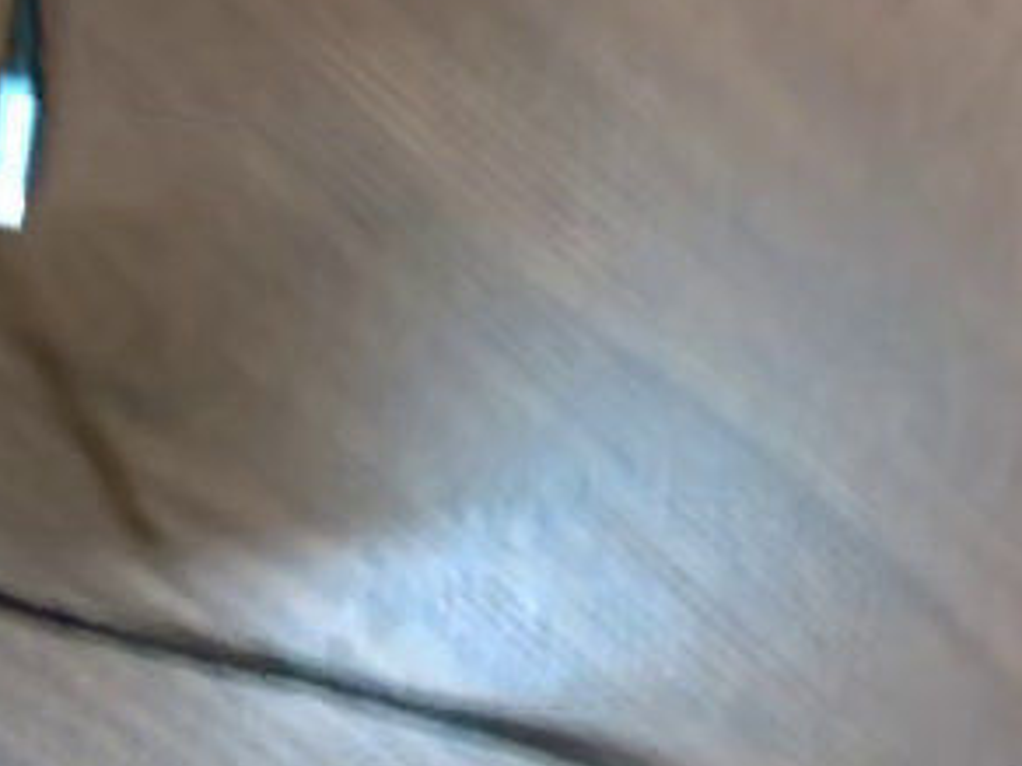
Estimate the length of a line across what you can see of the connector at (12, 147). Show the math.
Real size ≈ 3.4 cm
Opposite edges: (7, 229), (17, 72)
Size in the image = √((17 - 7)² + (229 - 72)²) = 157 px
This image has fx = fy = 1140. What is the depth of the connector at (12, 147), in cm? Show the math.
Depth = focal length · real size / size in the image = 1140 · 3.4 / 157 = 24.7 cm
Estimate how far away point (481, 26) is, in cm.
26.4
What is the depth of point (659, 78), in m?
0.272
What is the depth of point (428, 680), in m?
0.275
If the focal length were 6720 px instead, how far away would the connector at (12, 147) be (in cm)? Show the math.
Depth = focal length · real size / size in the image = 6720 · 3.4 / 157 = 145.5 cm
